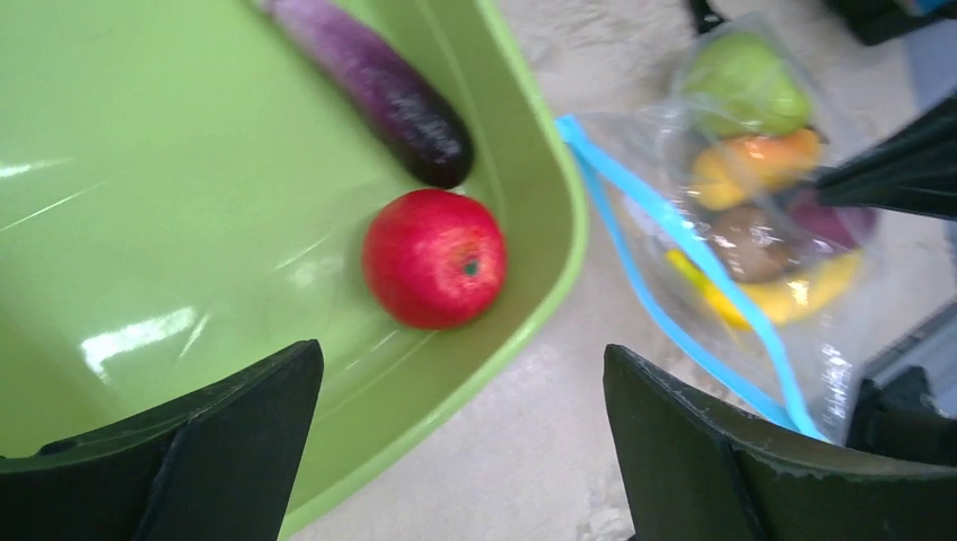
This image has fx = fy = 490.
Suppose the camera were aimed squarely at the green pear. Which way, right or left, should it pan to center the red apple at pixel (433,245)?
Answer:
Left.
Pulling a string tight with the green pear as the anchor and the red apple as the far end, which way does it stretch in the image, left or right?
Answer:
Left.
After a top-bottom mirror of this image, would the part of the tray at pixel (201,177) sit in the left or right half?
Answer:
Left.
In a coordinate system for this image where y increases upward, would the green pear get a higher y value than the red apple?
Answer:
Yes.
